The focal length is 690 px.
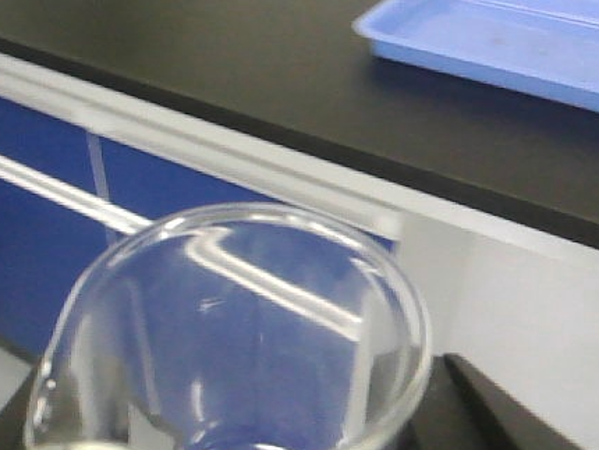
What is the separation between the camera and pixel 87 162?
0.845m

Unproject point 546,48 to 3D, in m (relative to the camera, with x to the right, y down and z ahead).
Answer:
(0.262, -0.189, 0.760)

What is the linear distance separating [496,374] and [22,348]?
0.893 m

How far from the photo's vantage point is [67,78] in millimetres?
744

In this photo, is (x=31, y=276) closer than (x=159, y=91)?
No

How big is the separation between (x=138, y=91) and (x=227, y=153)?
0.112 m

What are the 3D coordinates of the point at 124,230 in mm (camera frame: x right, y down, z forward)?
(-228, 7, 886)

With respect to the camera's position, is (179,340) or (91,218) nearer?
(179,340)

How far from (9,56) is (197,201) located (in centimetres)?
27.6

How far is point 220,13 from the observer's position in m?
0.828

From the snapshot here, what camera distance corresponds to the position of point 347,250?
0.358 feet

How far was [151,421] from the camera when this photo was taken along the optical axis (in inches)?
4.72

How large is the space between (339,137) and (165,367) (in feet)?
1.668

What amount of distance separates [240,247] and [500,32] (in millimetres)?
746

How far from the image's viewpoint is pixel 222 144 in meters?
0.677

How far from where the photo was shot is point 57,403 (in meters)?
0.090

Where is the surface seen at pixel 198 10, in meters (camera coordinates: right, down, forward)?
(-0.123, -0.262, 0.835)

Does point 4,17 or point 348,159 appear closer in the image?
point 348,159

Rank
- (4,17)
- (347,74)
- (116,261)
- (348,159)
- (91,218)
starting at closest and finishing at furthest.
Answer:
(116,261) → (348,159) → (347,74) → (4,17) → (91,218)

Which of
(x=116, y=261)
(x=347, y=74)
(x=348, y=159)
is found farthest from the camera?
(x=347, y=74)

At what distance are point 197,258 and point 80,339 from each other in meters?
0.023

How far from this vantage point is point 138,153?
0.780 m

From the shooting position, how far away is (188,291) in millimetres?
115
